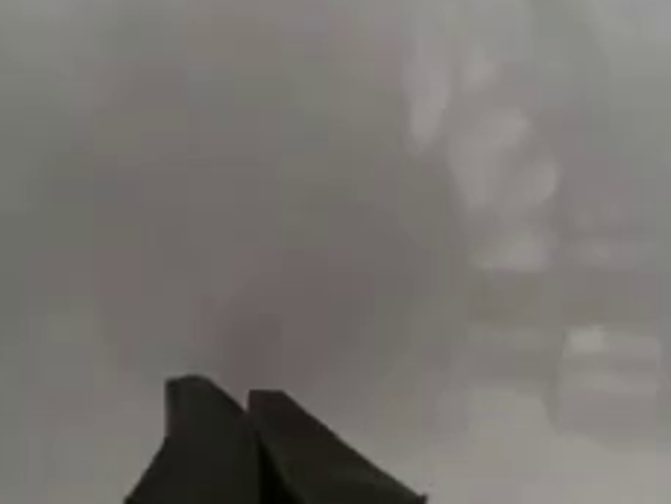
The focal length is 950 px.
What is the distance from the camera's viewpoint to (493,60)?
11.2cm

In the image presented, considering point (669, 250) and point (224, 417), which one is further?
point (669, 250)

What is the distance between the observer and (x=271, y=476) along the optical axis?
0.083 metres

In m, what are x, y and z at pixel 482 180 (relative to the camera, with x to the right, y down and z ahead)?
(0.016, -0.008, 0.115)

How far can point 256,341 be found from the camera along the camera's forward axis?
11.6 cm

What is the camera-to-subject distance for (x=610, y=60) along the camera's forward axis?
0.372ft

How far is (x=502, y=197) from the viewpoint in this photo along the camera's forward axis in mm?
115

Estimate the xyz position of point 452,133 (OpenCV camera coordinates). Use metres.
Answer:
(0.013, -0.014, 0.113)

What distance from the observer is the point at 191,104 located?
0.109 meters

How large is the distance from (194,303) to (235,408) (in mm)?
18

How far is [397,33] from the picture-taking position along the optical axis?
0.362 feet

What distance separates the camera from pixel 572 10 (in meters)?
0.112

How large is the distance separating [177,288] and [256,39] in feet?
0.101

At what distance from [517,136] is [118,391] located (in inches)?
2.21

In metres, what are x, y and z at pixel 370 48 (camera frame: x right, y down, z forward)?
(0.004, -0.023, 0.110)

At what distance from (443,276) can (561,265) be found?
0.045 feet

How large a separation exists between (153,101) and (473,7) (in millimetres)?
37

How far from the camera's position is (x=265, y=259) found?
4.47 inches

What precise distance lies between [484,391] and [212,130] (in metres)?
0.046

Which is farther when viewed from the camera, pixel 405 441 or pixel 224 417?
pixel 405 441
